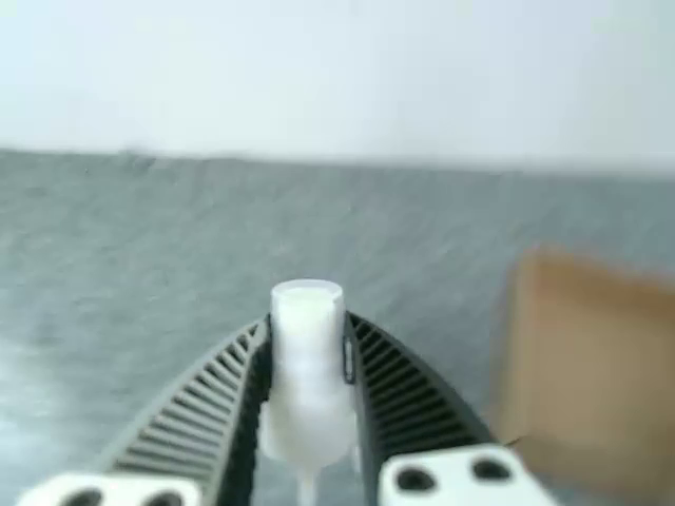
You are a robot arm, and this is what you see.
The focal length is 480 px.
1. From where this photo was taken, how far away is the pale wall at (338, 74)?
It's 0.437 m away.
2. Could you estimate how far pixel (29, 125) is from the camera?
Maybe 0.488 m.
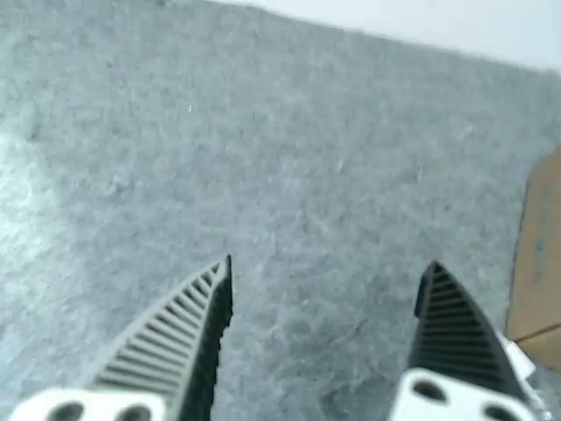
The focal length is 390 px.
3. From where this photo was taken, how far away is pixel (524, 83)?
It's 0.389 m away.
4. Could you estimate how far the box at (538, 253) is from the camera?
Maybe 0.248 m.
